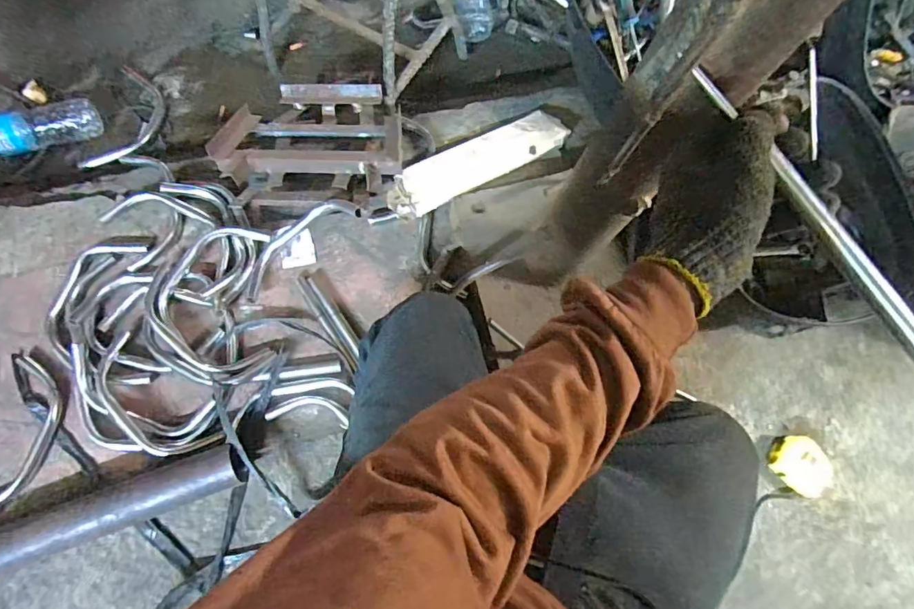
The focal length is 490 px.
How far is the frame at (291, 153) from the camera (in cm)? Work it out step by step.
Edge pixels: (207, 156), (403, 134)
Actual size ≈ 34.7 cm
Apparent size = √((403 - 207)² + (156 - 134)²) = 197 px
Depth = focal length × actual size / apparent size = 490 × 34.7 / 197 = 86.3 cm
